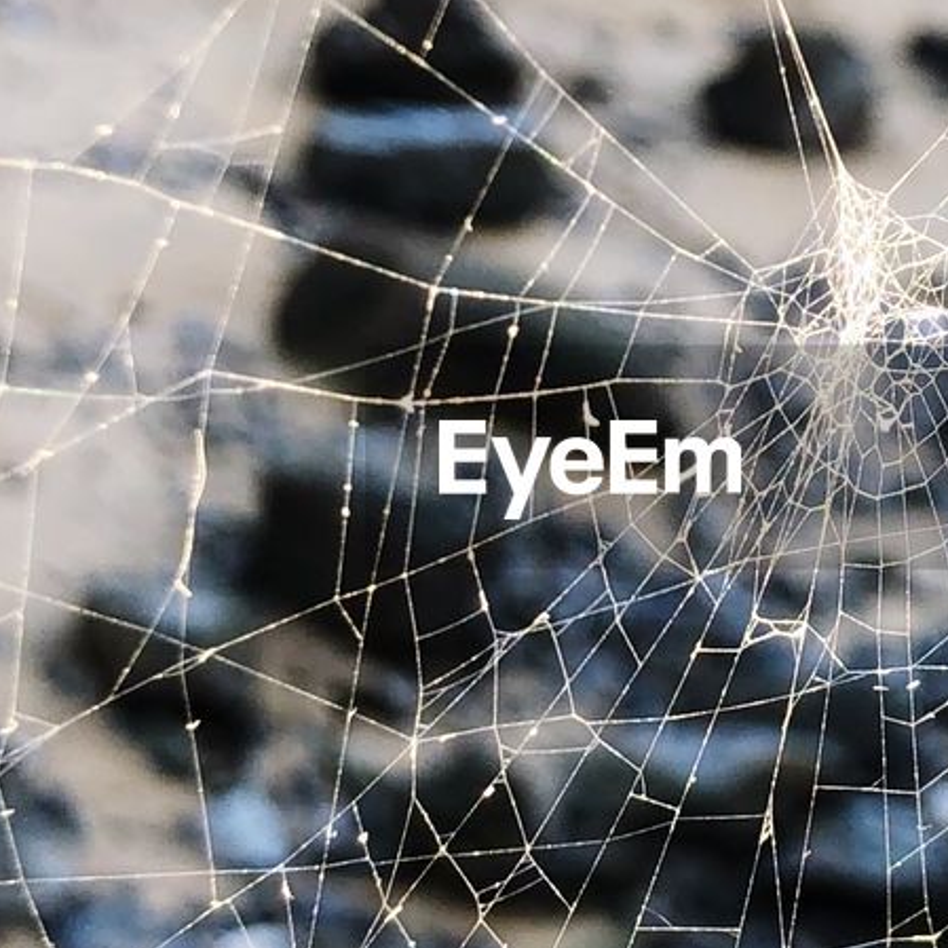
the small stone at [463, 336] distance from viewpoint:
268 cm
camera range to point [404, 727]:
260 cm
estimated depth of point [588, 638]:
273 cm
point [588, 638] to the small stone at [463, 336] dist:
38 cm
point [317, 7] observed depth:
263 cm
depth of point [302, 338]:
259 cm
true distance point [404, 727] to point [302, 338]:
45 cm
